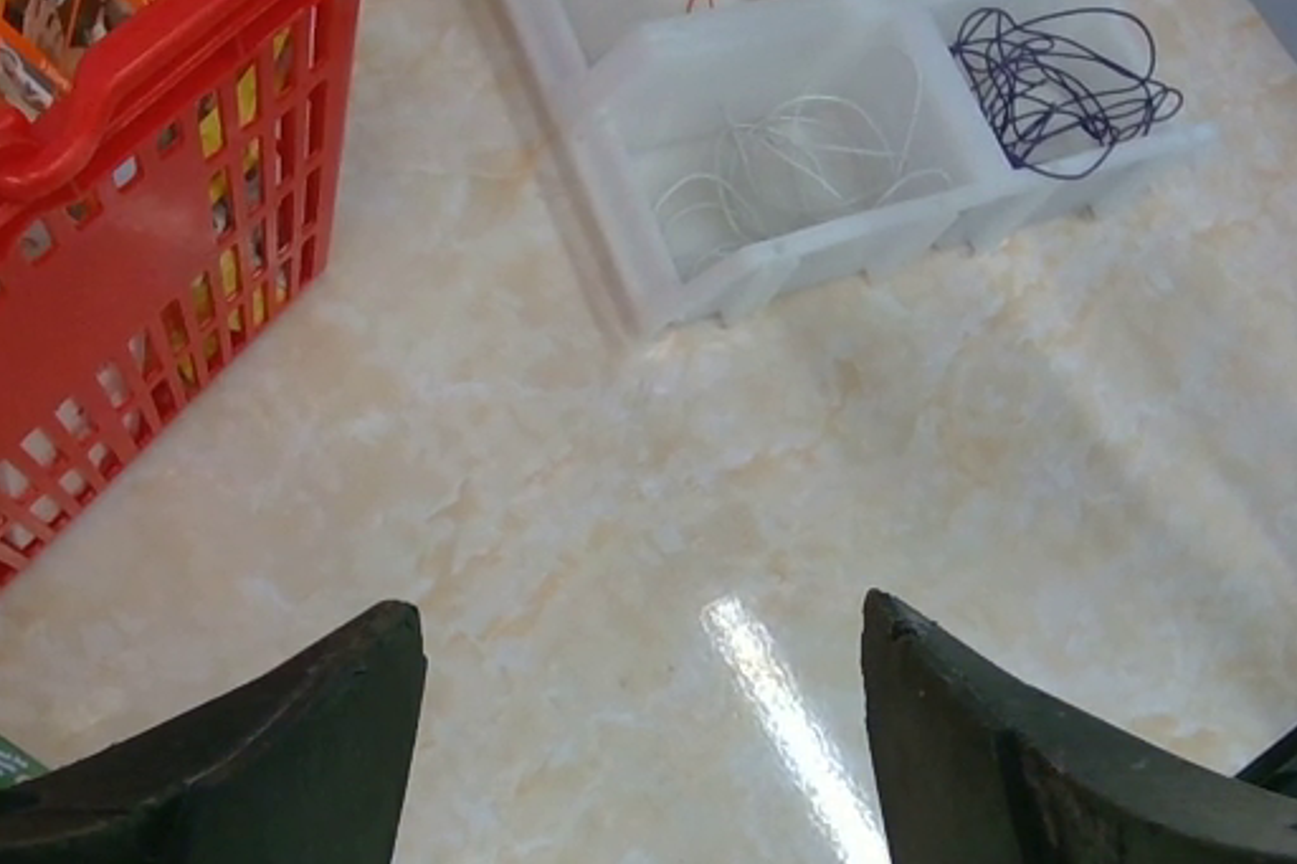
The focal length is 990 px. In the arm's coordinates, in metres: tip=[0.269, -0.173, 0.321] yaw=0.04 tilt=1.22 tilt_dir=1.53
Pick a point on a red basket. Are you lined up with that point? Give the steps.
Red basket: at (1, 355)
Going straight down, the gripper lands at: (499, 766)
Error right in the picture ≈ -0.157 m
Error up in the picture ≈ 0.097 m
Picture right, in the arm's axes = (cos(yaw), sin(yaw)) = (cos(0.04), sin(0.04)) = (0.999, 0.040)
Picture up, in the arm's axes = (-sin(yaw), cos(yaw)) = (-0.040, 0.999)
Move = error right · picture right + error up · picture up = -0.157 · (0.999, 0.040) + 0.097 · (-0.040, 0.999) = (-0.161, 0.091) m
Goal = tip + move = (0.269, -0.173) + (-0.161, 0.091) = (0.108, -0.082) m
Distance to move = √((-0.161)² + 0.091²) = 0.185 m
Lined up (within 0.02 m)? 0.185 ≥ 0.02, so no
